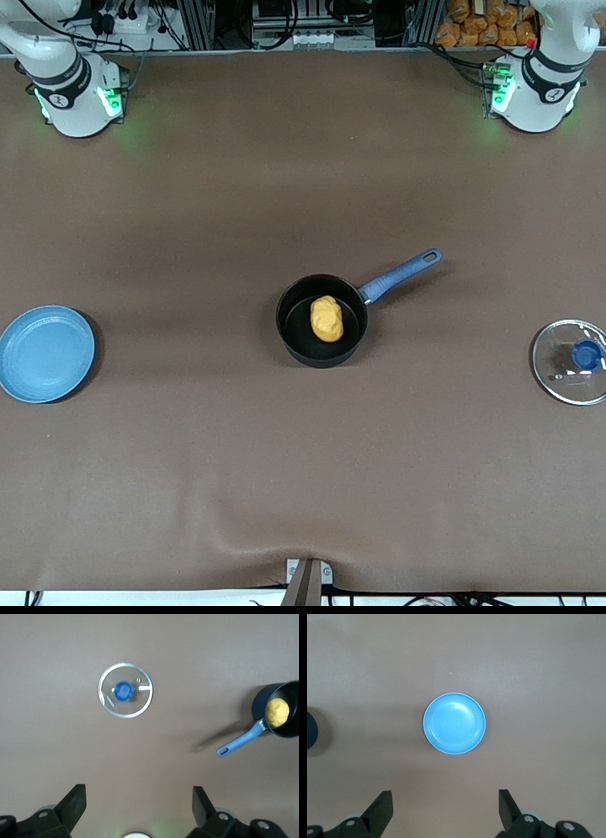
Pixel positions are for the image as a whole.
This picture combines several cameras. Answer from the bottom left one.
I'm curious how wide the potato at (277, 712) is.
A. 7.3 cm
B. 15.3 cm
C. 1.6 cm
D. 3.5 cm
Answer: A
What's the minimum gripper opening that fits around the lid at (136, 702)?
A. 17.5 cm
B. 36.6 cm
C. 76.5 cm
D. 159.9 cm
Answer: A
